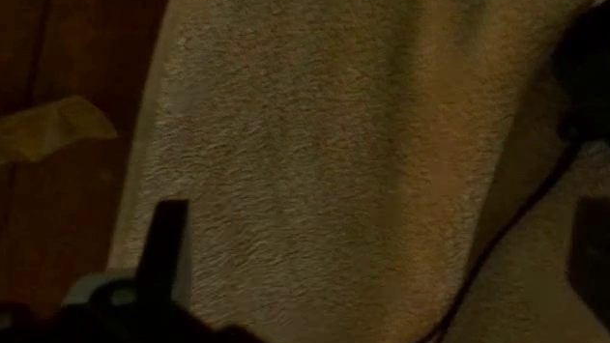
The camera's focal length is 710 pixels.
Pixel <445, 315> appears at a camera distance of 15.8 inches.
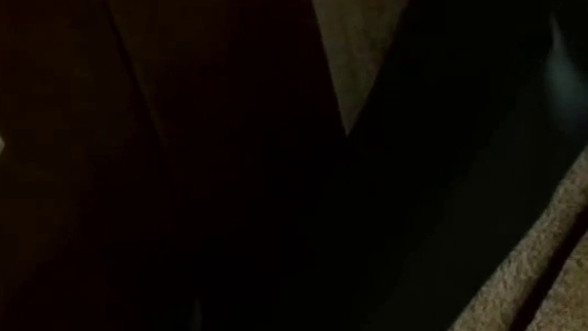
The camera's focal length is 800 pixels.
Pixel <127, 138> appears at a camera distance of 8.1 inches.
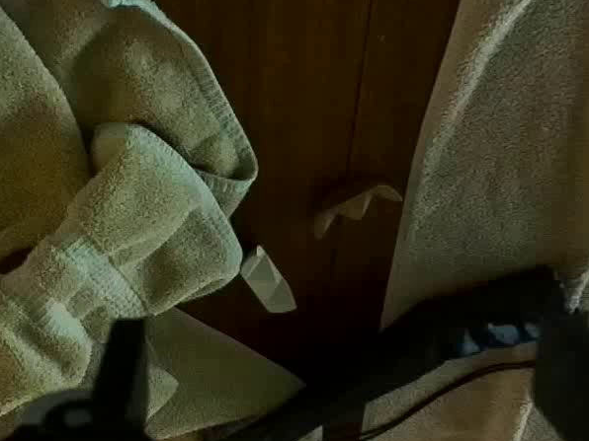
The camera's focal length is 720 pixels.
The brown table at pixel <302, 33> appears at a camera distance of 20.9 inches.
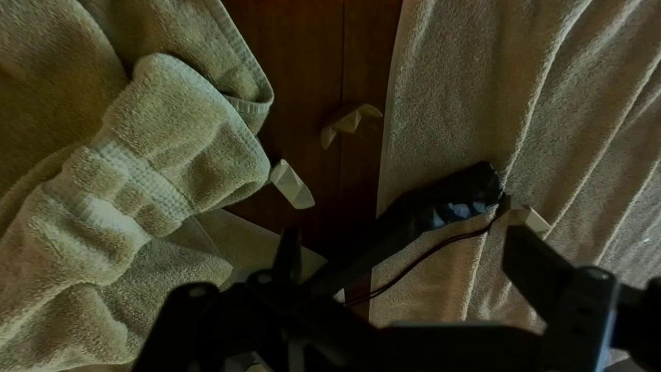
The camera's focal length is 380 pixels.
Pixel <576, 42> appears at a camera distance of 17.1 inches.
